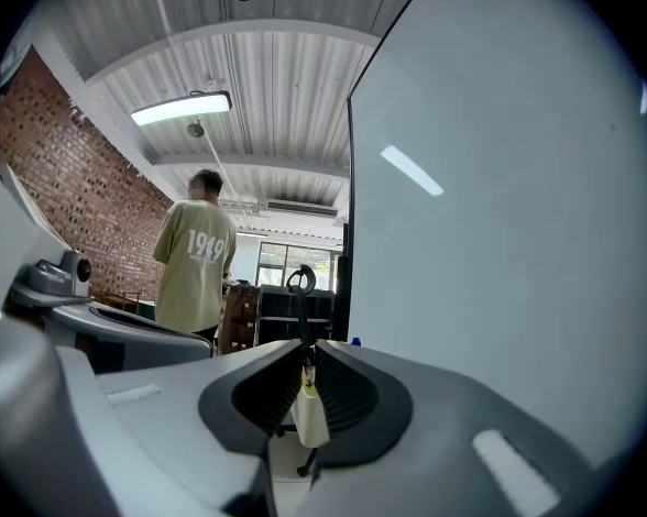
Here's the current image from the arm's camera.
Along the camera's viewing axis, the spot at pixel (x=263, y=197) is 3.27 m out.
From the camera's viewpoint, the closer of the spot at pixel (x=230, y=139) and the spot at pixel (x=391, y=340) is the spot at pixel (x=391, y=340).
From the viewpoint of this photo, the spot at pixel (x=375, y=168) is 0.28 m away.
